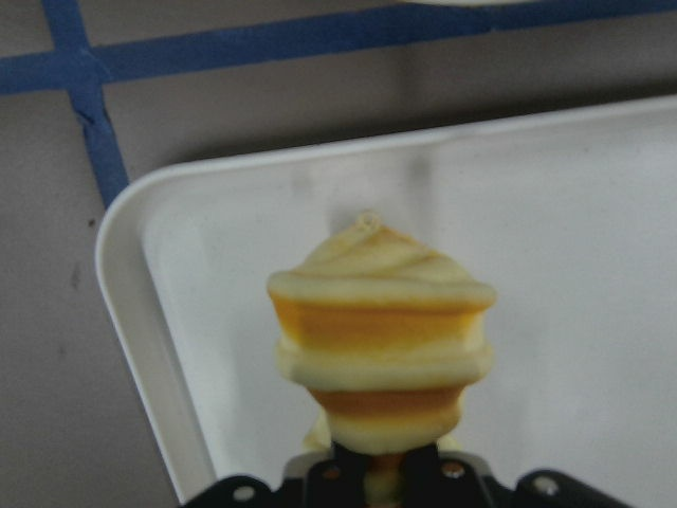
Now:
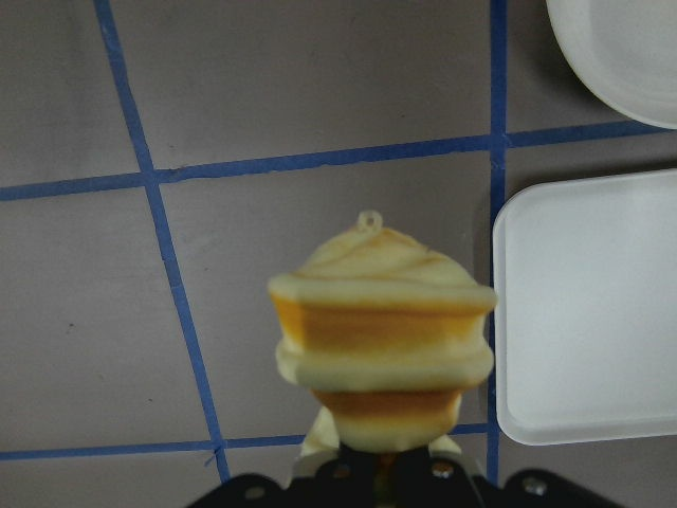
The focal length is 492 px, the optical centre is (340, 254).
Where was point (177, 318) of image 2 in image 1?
out of view
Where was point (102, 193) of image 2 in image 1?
out of view
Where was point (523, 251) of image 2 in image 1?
[199, 309]
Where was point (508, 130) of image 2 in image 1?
[93, 40]
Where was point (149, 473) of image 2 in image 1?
out of view
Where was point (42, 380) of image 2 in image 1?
out of view
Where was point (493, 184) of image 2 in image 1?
[99, 168]
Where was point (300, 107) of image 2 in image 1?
out of view
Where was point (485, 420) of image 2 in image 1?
out of view
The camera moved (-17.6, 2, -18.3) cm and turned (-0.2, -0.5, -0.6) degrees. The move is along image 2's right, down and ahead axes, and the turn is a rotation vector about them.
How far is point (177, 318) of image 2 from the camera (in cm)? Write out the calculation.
Same point in image 1: out of view, so can't triangulate
Estimated depth: about 38.5 cm
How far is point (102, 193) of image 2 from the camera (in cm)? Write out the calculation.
Same point in image 1: out of view, so can't triangulate
Estimated depth: about 34.7 cm
